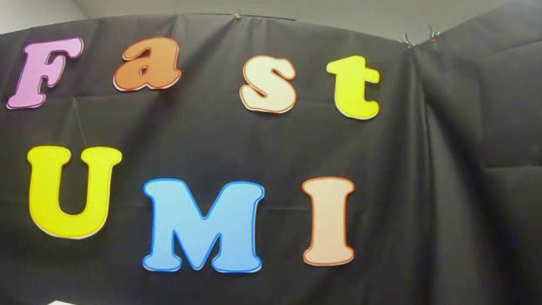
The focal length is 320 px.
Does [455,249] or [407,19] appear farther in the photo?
[407,19]

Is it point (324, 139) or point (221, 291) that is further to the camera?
point (324, 139)

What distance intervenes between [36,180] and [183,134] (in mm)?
521

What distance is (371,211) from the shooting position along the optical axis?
93.3 centimetres

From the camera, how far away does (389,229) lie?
924mm

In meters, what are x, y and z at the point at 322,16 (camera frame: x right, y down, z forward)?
(0.484, -1.476, 2.662)

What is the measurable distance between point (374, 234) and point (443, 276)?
27.2 cm

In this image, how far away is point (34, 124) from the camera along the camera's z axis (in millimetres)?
830

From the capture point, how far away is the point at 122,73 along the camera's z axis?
37.04 inches

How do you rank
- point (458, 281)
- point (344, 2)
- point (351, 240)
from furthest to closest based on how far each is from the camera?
point (344, 2)
point (351, 240)
point (458, 281)

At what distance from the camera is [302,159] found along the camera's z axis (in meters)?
0.952

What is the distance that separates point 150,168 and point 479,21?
1238 mm

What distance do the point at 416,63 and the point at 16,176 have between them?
5.064 feet

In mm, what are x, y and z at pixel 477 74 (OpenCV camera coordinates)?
(664, -317, 819)

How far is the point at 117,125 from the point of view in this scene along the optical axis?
0.884 meters

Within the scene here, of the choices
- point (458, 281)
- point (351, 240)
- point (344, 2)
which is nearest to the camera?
point (458, 281)

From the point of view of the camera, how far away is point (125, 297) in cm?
74.0

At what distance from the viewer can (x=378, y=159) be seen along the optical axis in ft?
3.251

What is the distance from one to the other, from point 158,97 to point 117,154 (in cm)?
24.3

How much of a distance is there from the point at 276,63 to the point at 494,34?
775 millimetres

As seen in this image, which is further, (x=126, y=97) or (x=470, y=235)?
(x=126, y=97)

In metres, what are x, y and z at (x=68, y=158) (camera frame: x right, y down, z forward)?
(-0.630, -0.003, 0.825)

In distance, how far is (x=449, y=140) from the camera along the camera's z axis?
0.908m
